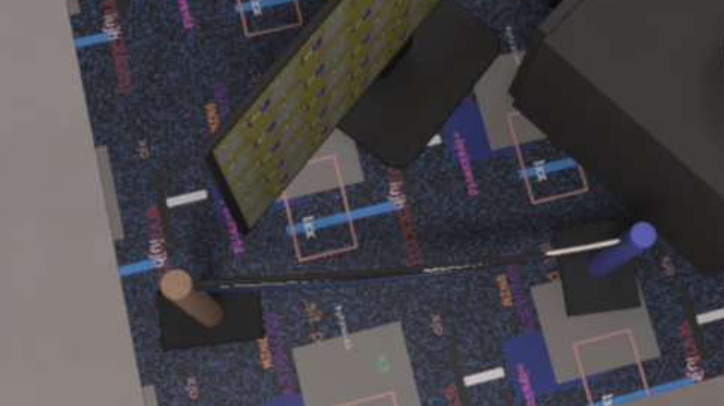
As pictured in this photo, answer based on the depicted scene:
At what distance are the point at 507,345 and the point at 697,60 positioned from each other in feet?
1.314

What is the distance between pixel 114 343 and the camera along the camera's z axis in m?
2.122

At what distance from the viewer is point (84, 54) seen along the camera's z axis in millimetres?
1377

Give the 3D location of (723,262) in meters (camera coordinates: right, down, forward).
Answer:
(0.408, 0.068, 1.249)

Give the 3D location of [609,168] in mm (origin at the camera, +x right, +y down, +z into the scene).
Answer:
(287, -40, 1287)

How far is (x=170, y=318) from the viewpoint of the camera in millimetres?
1300

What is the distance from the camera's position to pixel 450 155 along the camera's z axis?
135.7cm

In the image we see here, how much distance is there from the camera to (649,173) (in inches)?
47.42

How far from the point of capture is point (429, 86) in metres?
1.364

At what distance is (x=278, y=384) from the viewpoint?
130.1cm

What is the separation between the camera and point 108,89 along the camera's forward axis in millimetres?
1369
